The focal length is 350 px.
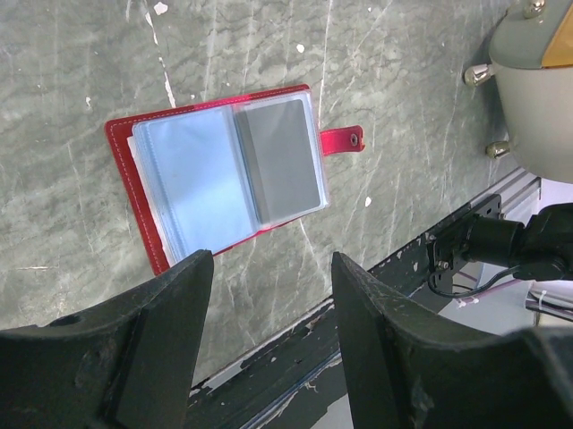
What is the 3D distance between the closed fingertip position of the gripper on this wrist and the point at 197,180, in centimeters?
10.7

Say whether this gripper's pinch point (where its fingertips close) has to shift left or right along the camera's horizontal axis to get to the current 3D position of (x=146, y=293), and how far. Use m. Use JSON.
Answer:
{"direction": "left", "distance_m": 0.039}

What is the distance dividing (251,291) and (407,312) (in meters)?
0.211

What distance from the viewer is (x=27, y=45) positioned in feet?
0.578

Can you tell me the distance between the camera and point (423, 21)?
0.377 m

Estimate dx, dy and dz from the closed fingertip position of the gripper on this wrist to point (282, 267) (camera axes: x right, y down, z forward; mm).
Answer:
(-4, 25, 150)

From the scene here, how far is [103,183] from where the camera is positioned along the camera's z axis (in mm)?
206

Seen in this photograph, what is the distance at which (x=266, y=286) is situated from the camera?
0.957 feet

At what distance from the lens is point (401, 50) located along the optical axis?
36.1 centimetres

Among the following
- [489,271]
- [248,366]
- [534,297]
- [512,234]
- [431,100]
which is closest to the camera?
[248,366]

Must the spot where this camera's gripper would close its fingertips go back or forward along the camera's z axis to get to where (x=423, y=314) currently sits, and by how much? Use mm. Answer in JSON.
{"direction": "back", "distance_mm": 67}

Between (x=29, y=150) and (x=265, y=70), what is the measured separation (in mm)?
163

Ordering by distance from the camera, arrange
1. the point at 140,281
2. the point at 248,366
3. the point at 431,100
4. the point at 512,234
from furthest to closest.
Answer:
the point at 512,234
the point at 431,100
the point at 248,366
the point at 140,281

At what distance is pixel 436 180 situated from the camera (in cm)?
43.5

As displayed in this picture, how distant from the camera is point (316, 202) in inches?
11.21

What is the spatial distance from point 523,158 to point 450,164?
11.7cm

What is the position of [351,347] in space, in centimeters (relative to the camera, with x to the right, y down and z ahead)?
(2.0, 3.9, 10.5)

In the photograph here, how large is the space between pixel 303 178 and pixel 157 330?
20.2 centimetres

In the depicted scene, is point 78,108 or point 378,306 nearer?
point 378,306

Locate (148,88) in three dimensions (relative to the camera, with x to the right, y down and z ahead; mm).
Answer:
(-85, -79, 214)

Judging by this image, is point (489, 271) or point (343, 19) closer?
point (343, 19)

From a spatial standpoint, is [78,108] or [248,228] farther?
[248,228]

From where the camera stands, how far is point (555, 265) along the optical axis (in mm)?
380

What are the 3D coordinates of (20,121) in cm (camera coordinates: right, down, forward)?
(-13.7, -4.9, 17.8)

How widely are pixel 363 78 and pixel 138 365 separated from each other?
1.054 feet

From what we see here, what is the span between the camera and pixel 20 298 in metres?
0.188

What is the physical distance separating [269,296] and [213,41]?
0.198 metres
